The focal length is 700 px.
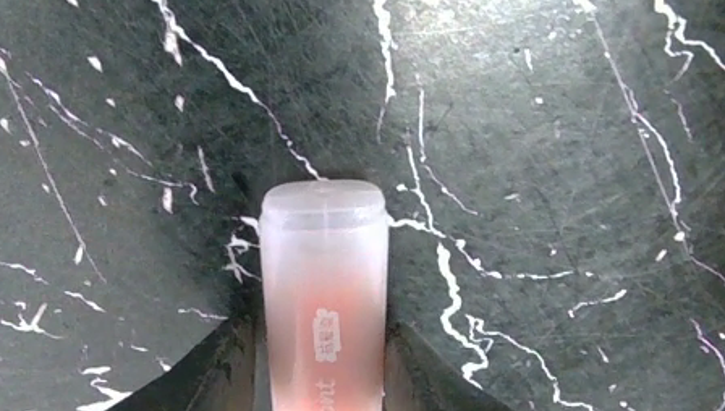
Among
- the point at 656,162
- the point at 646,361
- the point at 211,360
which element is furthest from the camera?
the point at 646,361

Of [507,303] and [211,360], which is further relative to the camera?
[507,303]

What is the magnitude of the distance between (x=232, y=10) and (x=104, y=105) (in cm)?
2.7

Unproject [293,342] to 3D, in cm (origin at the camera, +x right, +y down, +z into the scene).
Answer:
(-1.4, 2.7, 13.6)

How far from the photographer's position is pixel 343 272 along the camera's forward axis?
13.0 cm

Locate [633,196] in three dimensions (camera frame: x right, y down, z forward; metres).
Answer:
(0.054, -0.002, 0.143)

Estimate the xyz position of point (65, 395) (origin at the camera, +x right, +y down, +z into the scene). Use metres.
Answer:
(-0.066, 0.042, 0.150)

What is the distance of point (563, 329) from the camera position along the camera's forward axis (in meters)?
0.16

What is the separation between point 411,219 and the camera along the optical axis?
13.9cm

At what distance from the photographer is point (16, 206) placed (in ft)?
0.41

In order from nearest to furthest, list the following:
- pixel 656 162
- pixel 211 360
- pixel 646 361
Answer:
pixel 211 360 < pixel 656 162 < pixel 646 361

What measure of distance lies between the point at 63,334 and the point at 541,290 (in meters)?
0.10

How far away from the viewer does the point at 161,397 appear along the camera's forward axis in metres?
0.09

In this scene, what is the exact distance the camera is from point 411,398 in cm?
10.1

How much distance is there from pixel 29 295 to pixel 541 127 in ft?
0.34

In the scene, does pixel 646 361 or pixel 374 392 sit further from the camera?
pixel 646 361

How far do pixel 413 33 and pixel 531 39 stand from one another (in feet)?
0.07

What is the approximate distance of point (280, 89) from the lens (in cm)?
12.1

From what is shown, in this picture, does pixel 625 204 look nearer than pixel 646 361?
Yes

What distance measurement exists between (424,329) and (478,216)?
30 millimetres

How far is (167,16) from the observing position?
0.11 m

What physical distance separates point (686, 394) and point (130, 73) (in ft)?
0.50

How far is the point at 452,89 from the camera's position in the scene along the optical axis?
0.12 metres
